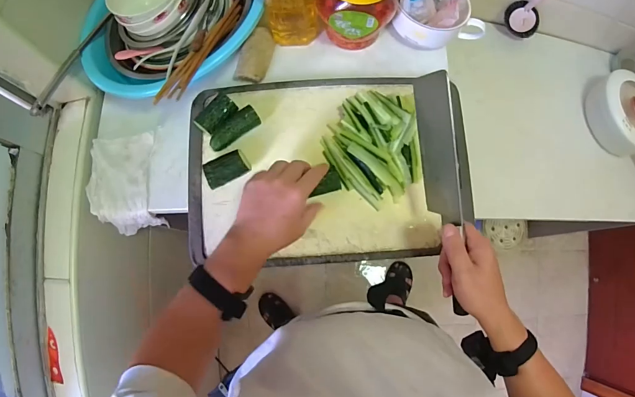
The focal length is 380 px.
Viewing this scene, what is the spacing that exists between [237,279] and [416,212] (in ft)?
0.924

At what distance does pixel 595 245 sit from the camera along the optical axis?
4.500ft

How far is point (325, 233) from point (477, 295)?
236mm

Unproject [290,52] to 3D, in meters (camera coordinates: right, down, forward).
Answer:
(-0.049, -0.239, 0.595)

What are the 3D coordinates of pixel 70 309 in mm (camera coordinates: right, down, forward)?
(-434, 173, 537)

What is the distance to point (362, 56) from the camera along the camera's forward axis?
0.591m

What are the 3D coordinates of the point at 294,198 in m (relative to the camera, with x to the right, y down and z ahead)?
(-0.028, -0.001, 0.455)

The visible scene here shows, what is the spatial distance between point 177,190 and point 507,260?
1.280 m

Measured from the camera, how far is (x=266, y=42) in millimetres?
587

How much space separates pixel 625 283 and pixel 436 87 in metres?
1.436

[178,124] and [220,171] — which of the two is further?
[178,124]

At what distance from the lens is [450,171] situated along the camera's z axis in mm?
427

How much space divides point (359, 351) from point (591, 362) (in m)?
1.474

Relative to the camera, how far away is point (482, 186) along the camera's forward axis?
72.5 cm

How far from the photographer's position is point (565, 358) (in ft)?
4.250

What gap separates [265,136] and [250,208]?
166 mm

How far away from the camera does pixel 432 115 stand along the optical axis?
0.439 m

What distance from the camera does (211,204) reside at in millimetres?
557

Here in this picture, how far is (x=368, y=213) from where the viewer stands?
0.547 meters
